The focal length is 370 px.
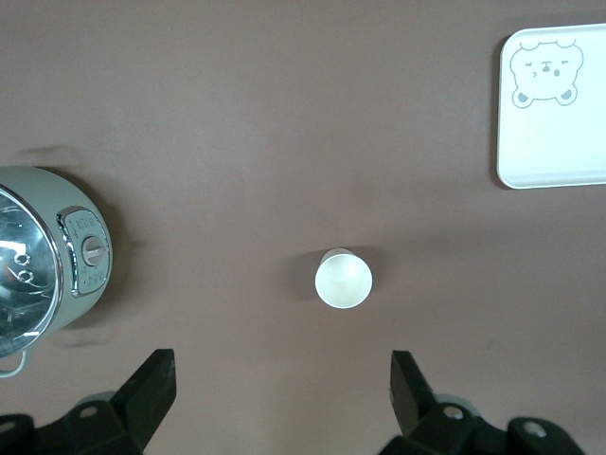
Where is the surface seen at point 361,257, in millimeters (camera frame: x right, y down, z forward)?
(87, 40, 578)

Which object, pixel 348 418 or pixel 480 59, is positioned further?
pixel 348 418

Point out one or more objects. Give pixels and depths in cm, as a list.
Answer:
- tray [554,171]: 54.5 cm

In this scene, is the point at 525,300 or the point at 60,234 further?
the point at 525,300

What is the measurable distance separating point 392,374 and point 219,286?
1.547 feet

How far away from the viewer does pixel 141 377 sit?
0.410ft

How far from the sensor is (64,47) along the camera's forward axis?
0.527 meters

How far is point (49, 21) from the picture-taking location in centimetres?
52.1

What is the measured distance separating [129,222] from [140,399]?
0.509 meters

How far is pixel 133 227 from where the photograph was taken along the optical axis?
0.574 metres

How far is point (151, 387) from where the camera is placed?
129 mm

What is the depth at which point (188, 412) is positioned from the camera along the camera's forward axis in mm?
630

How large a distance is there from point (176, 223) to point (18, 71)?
31.3 centimetres

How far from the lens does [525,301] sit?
58.7cm

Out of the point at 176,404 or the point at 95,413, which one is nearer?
the point at 95,413

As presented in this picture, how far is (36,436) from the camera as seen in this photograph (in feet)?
0.331

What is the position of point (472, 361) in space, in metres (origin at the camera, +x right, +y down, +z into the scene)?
(0.276, 0.216, 0.606)

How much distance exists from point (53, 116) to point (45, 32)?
0.376 feet
